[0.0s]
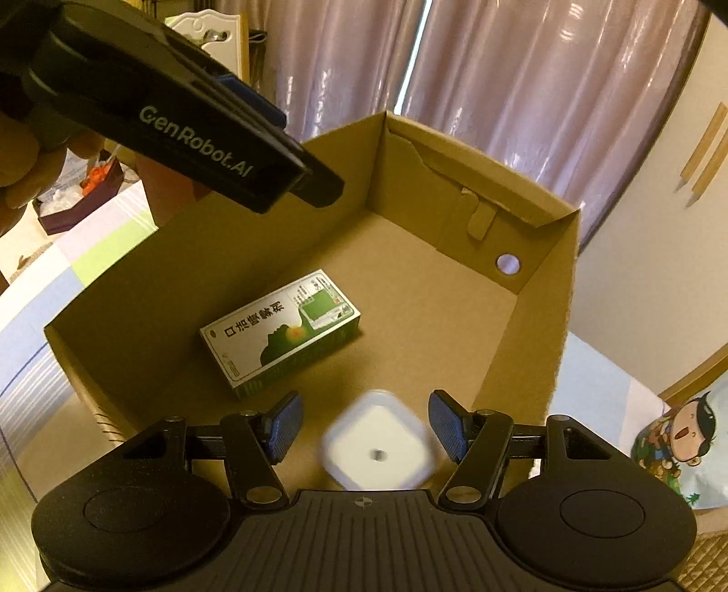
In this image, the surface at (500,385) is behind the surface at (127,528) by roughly 18.3 centimetres.
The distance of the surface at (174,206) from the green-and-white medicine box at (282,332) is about 15.9 centimetres.
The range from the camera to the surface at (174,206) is 26.1 centimetres.
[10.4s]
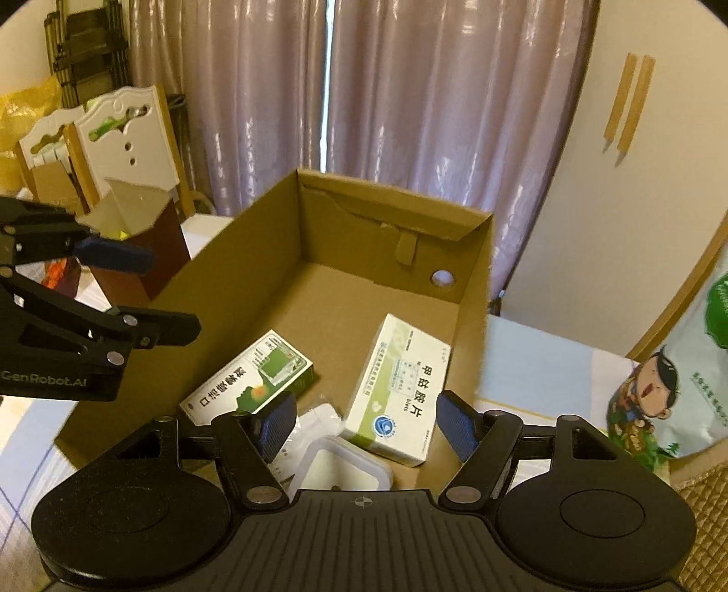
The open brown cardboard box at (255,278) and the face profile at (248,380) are 10.7 centimetres apart.
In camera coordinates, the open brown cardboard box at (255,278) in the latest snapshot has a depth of 32.5 centimetres.
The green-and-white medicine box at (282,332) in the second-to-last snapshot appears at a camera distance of 23.9 centimetres.
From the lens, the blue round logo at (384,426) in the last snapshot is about 24.9 centimetres away.
